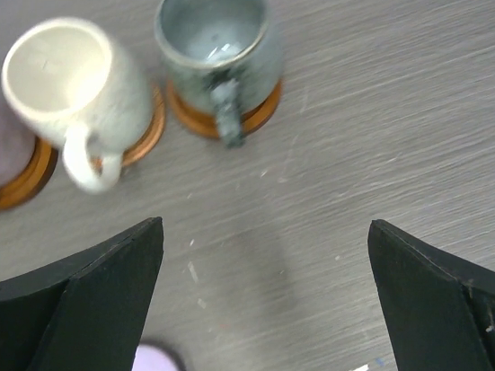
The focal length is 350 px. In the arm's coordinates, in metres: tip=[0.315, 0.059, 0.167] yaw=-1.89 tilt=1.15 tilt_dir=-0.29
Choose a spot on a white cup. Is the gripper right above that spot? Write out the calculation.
White cup: at (73, 83)
Where the gripper would land: (280, 255)
Error right in the image: about -0.158 m
Error up in the image: about 0.127 m
Image right, in the arm's axes = (cos(yaw), sin(yaw)) = (cos(-1.89), sin(-1.89)) = (-0.314, -0.949)
Image up, in the arm's axes = (-sin(yaw), cos(yaw)) = (0.949, -0.314)
Move = error right * image right + error up * image up = -0.158 * (-0.314, -0.949) + 0.127 * (0.949, -0.314) = (0.170, 0.110) m
Target = tip + move = (0.315, 0.059) + (0.170, 0.110) = (0.485, 0.169) m
Distance to move = sqrt(0.170^2 + 0.110^2) = 0.202 m
Lined up (within 0.02 m)? 0.202 >= 0.02, so no
